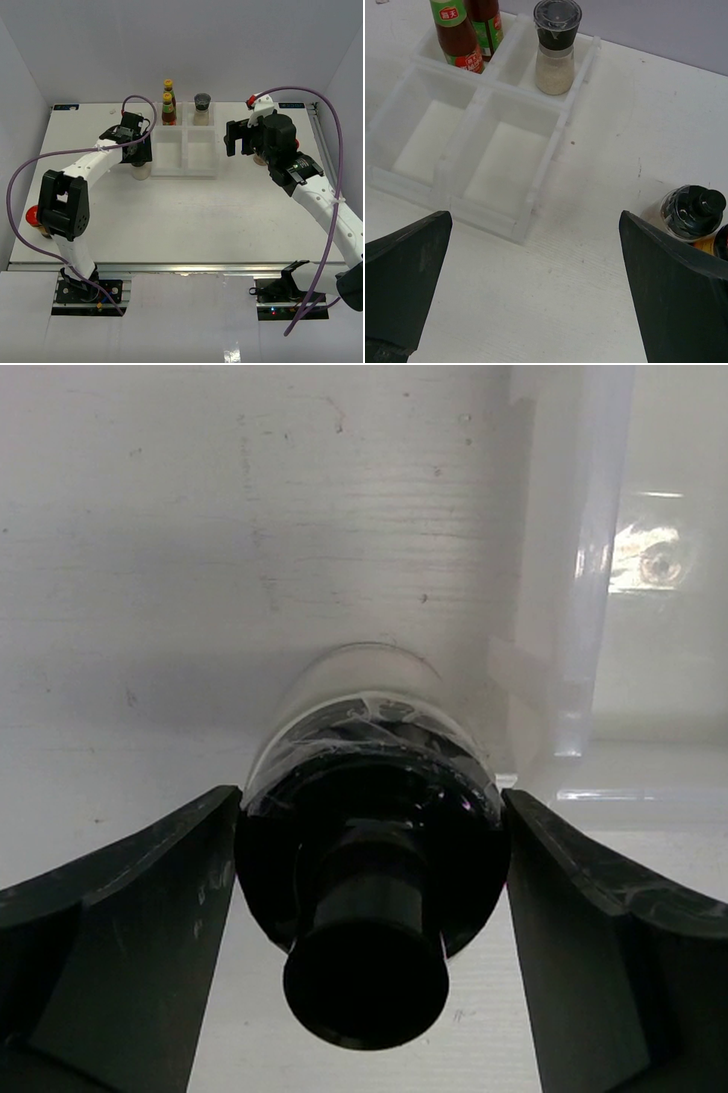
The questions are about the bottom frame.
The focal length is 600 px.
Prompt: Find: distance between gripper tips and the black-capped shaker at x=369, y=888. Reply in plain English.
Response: The distance separating the black-capped shaker at x=369, y=888 from the fingertips is 6 cm.

